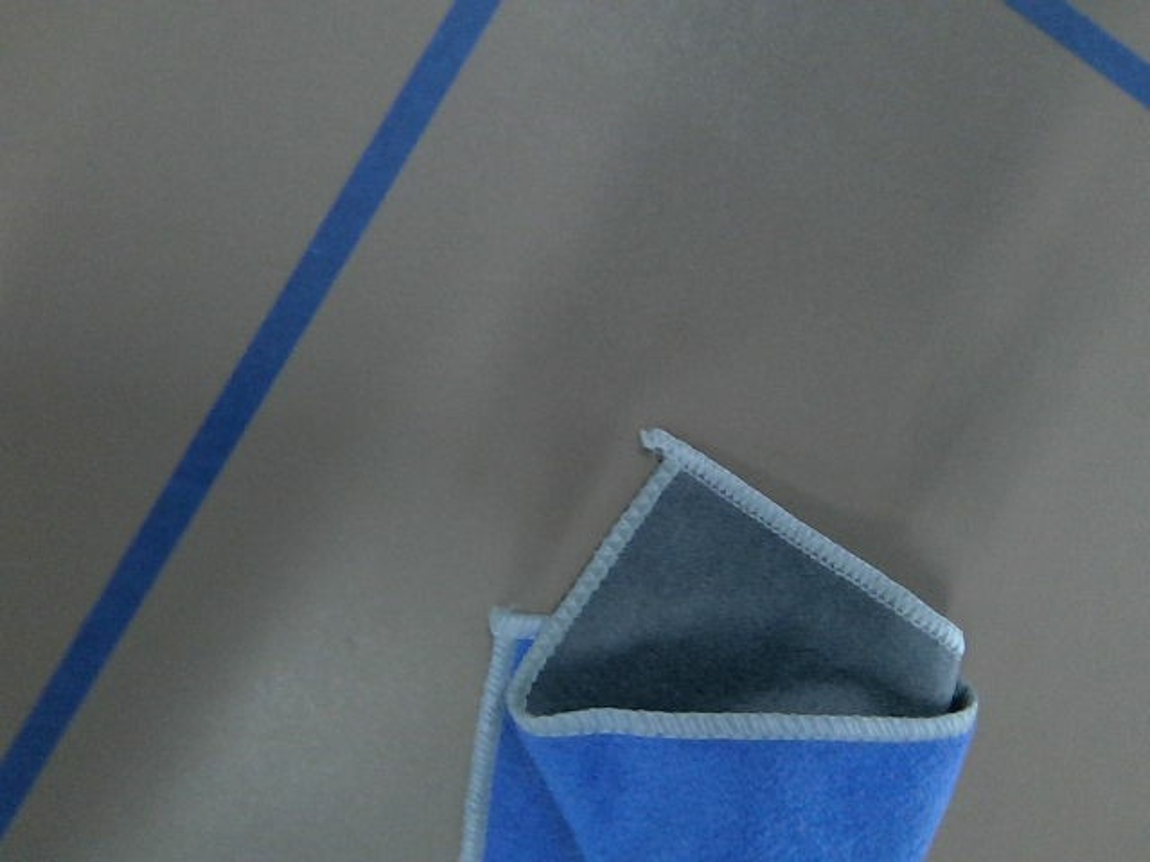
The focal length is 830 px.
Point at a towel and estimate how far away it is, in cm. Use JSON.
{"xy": [732, 695], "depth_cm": 22.6}
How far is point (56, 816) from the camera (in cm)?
22.1
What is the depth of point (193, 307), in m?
0.21
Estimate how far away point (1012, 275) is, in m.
0.23
